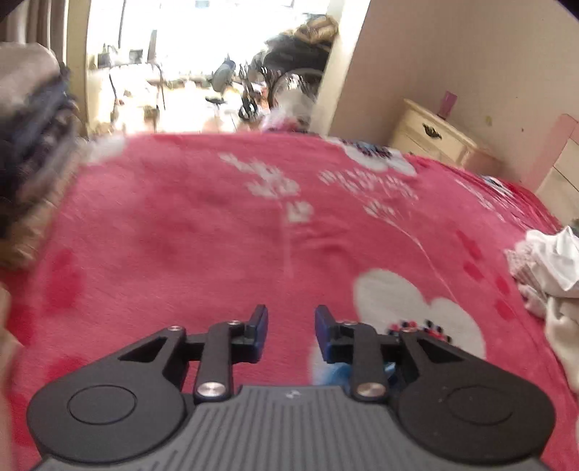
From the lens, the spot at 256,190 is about 0.36 metres away.
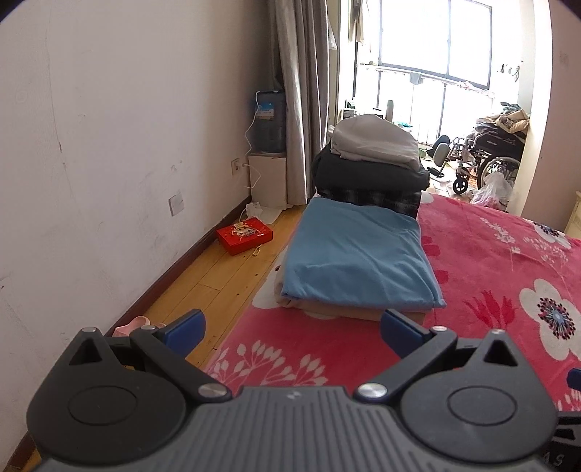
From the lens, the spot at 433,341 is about 0.08 metres away.
